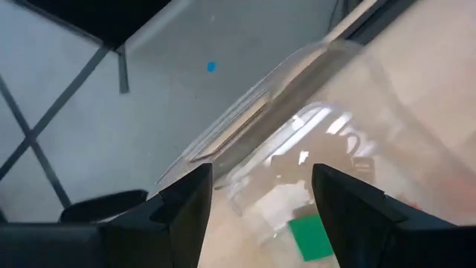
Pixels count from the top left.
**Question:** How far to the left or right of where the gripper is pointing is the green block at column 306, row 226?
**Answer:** The arm's lateral step to align the jaws with the green block at column 306, row 226 is 4.7 centimeters to the right.

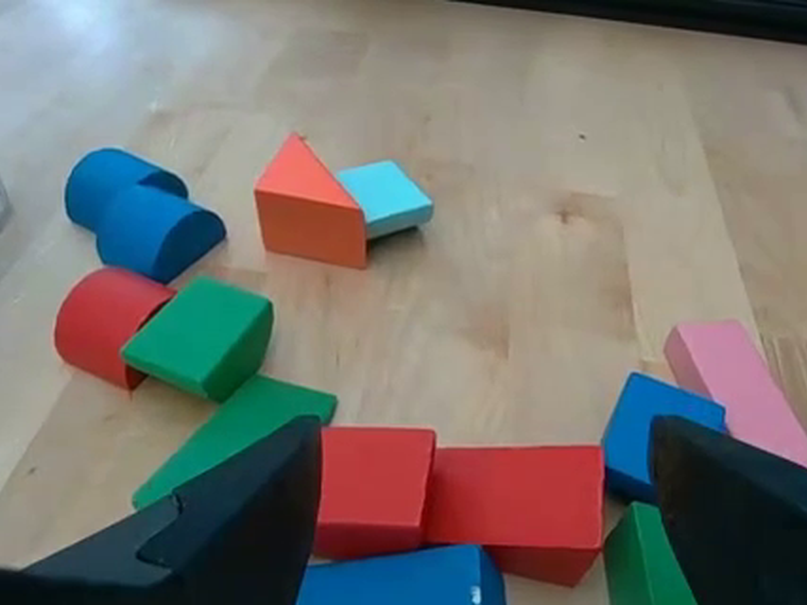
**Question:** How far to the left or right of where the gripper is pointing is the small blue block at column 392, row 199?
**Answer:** The arm's lateral step to align the jaws with the small blue block at column 392, row 199 is 2.3 centimeters to the left.

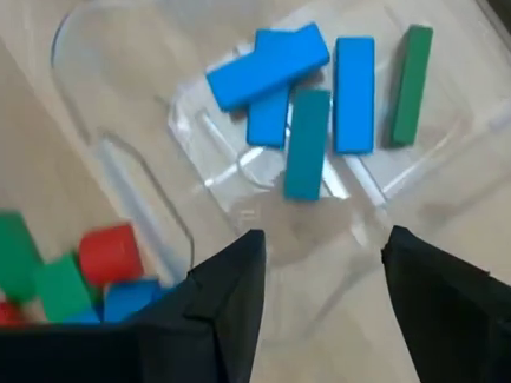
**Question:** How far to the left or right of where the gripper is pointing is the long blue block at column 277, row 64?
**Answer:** The arm's lateral step to align the jaws with the long blue block at column 277, row 64 is 1.9 centimeters to the left.

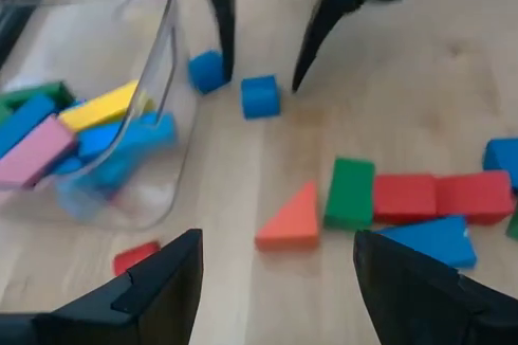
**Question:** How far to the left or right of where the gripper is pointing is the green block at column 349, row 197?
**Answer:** The arm's lateral step to align the jaws with the green block at column 349, row 197 is 5.8 centimeters to the right.

